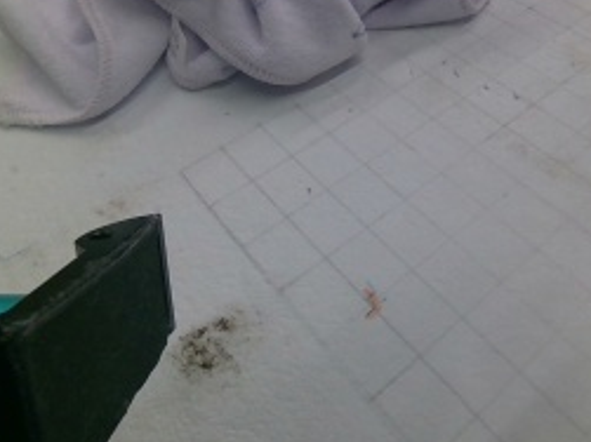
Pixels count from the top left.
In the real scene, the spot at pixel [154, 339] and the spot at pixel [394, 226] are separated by eleven centimetres, point to point.
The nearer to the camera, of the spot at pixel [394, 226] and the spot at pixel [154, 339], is the spot at pixel [154, 339].
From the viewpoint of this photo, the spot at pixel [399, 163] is twenty centimetres away.
